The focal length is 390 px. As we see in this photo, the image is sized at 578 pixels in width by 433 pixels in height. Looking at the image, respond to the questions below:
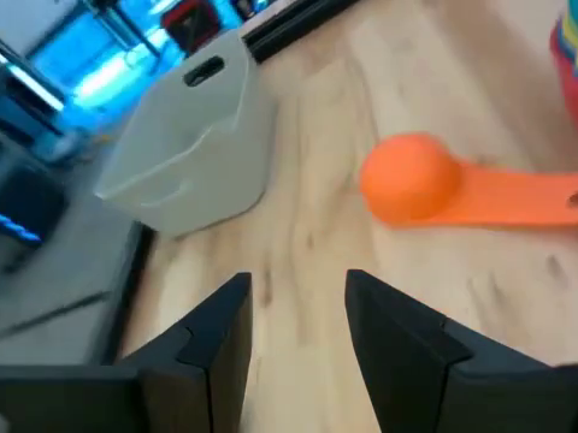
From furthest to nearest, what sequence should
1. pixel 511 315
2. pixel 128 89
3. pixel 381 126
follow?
pixel 128 89 → pixel 381 126 → pixel 511 315

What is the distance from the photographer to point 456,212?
0.231m

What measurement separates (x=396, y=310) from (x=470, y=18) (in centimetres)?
34.2

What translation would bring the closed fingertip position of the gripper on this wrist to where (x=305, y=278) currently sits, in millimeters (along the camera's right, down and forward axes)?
(8, 21, 153)

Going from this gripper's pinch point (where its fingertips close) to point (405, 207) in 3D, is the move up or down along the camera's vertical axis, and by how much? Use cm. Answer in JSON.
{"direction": "up", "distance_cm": 2.5}

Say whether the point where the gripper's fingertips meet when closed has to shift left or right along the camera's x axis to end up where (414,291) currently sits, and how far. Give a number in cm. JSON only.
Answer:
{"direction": "right", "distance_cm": 6.6}

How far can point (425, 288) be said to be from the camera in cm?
21.5

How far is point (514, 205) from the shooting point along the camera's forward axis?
214 mm

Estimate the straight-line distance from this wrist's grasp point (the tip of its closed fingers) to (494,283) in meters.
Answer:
0.133

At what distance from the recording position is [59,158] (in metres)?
3.500

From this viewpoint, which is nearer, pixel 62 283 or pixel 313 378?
pixel 313 378

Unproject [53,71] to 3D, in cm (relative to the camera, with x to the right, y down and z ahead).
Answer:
(-249.3, -153.7, 394.1)

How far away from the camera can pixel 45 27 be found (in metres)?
3.760

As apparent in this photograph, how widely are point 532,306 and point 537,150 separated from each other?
0.096 meters

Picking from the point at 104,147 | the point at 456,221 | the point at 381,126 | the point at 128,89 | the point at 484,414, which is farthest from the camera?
the point at 128,89

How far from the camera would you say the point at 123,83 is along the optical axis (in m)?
3.976

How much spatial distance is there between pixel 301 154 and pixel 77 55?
452.8 centimetres

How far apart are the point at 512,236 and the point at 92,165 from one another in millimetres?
3770

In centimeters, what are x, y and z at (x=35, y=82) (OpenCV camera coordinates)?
(-256.3, -135.9, 374.8)

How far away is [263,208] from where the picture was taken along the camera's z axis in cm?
33.2

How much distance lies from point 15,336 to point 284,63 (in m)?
2.647

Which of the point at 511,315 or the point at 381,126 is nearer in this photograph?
the point at 511,315

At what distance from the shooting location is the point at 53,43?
381.6cm

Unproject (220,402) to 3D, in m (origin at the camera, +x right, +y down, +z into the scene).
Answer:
(-0.012, 0.032, 0.066)

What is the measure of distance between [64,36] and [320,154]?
454.1cm

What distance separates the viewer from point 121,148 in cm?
37.9

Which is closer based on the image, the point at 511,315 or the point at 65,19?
the point at 511,315
